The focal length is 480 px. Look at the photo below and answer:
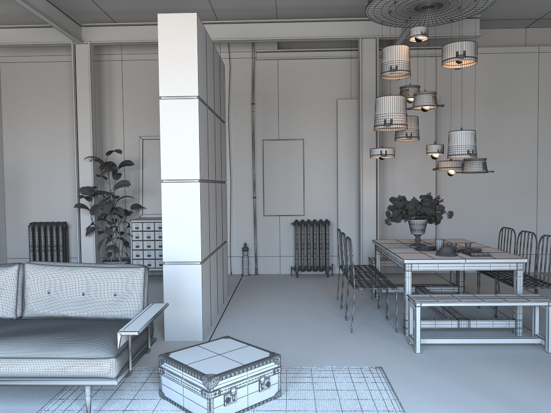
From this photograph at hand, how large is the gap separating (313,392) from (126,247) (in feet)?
18.8

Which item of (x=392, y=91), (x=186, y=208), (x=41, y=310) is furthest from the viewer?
(x=392, y=91)

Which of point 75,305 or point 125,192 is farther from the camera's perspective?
point 125,192

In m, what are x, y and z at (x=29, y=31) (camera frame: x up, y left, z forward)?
(2.82, 3.97, 7.69)

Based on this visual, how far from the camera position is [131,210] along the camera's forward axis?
8414mm

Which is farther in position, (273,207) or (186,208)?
(273,207)

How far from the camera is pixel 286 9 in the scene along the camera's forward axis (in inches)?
296

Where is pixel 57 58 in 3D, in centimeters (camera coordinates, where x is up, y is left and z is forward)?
(258, 381, 834)

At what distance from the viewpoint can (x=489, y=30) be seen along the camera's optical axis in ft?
28.1

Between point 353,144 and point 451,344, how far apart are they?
4.24 meters

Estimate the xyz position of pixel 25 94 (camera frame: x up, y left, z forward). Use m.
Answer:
(1.97, 4.40, 8.38)

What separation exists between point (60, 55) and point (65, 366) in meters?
6.83

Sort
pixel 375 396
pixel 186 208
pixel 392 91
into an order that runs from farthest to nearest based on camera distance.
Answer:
1. pixel 392 91
2. pixel 186 208
3. pixel 375 396

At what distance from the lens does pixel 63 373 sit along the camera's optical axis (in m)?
3.10

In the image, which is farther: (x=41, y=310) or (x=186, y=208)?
(x=186, y=208)

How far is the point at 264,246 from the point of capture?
837cm

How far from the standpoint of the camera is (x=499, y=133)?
818cm

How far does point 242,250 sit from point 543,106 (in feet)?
18.7

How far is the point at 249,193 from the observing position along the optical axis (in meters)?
8.34

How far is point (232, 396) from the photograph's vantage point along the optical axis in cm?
317

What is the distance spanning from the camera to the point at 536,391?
139 inches

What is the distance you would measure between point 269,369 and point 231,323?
2.03 metres

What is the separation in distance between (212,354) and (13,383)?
1302 mm
